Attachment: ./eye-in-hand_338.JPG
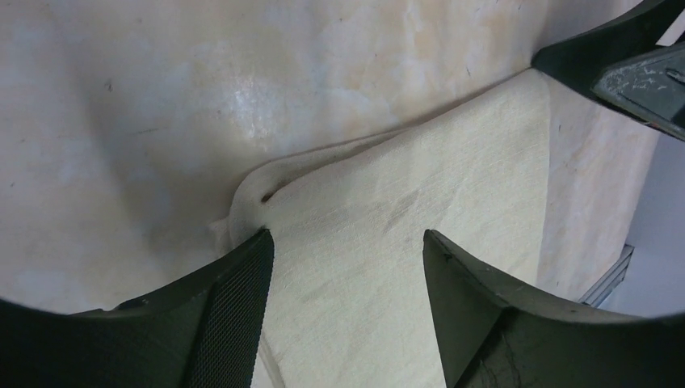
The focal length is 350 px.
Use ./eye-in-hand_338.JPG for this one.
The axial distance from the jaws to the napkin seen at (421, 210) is 5.1 cm.
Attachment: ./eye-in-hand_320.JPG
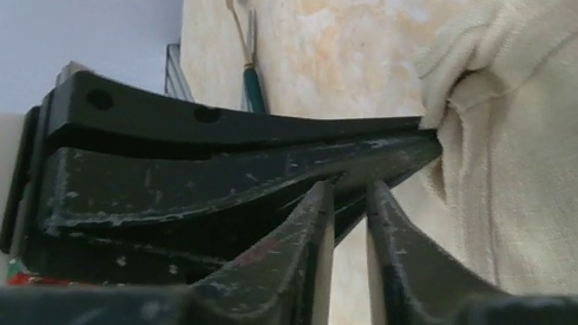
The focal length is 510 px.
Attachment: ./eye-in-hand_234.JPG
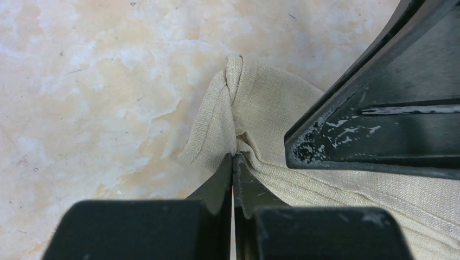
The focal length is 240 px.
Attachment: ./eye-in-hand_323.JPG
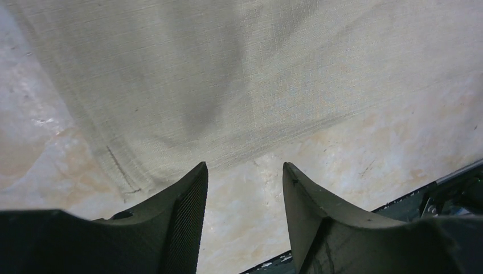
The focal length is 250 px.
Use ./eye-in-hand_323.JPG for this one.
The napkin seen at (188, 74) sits 7.3 cm from the gripper's fingertips.
